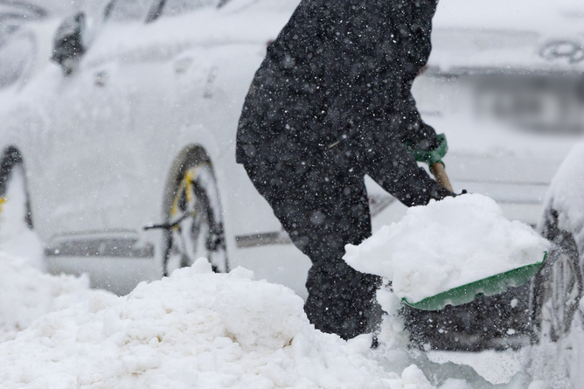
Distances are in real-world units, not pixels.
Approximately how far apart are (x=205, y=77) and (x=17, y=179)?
487 cm

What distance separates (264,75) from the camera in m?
9.68

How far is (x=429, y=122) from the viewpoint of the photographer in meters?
9.43

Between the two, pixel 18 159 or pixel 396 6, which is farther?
pixel 18 159

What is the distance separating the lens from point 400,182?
8.85 meters

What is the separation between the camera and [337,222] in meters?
9.54

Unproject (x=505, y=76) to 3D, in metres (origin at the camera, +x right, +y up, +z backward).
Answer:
(0.71, 0.39, -9.42)

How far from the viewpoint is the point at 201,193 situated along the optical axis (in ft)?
36.9

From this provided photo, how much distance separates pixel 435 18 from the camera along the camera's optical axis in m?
9.59

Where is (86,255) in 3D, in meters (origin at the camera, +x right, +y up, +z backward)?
(-1.00, -0.30, -13.67)

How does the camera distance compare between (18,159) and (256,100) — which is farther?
(18,159)

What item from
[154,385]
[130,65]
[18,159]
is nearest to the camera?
[154,385]

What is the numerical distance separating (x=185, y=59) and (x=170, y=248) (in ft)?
2.91

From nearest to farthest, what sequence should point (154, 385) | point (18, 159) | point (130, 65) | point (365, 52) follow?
point (154, 385)
point (365, 52)
point (130, 65)
point (18, 159)

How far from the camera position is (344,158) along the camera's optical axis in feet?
30.8

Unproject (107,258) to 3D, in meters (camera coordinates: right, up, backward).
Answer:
(-0.85, -0.30, -13.09)

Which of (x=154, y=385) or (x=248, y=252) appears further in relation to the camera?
(x=248, y=252)

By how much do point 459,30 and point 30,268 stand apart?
171 inches

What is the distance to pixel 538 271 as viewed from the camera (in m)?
8.78

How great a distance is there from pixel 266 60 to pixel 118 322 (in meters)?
1.53

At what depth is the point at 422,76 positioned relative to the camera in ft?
31.0

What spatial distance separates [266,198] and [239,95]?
64 centimetres

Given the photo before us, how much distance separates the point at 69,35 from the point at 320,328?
15.2 feet
